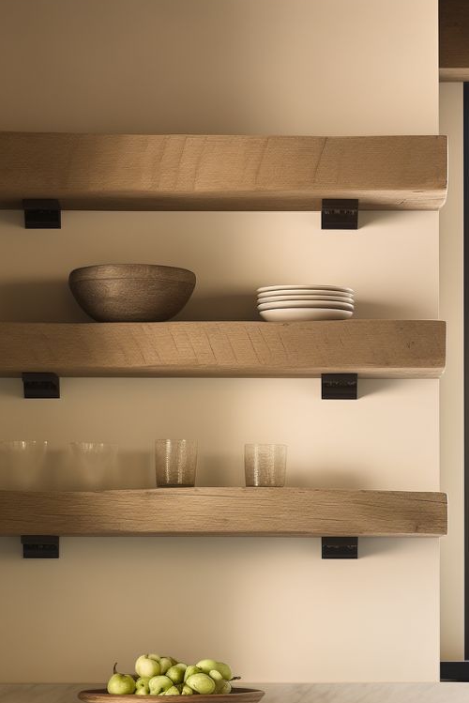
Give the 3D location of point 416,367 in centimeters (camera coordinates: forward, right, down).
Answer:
(345, 43, 4)

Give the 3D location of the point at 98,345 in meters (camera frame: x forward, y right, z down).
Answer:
(3.46, -0.32, -0.01)

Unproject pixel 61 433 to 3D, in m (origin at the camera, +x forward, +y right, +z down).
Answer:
(3.63, -0.43, 0.20)

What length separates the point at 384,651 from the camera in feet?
11.6

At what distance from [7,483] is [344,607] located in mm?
880

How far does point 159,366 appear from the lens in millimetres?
3447

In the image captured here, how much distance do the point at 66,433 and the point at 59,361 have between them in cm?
24

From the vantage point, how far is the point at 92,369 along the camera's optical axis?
3.50m

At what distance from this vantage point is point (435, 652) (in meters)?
3.51

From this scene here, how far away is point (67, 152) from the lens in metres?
3.57

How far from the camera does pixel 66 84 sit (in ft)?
12.4

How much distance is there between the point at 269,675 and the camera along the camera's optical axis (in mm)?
3529

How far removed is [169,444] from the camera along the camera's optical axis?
3.48 meters

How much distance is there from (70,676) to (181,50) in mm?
1590

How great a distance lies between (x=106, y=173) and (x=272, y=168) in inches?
15.6

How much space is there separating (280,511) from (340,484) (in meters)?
0.25

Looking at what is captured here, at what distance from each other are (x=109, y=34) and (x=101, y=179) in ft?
1.48

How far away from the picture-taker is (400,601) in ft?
11.6
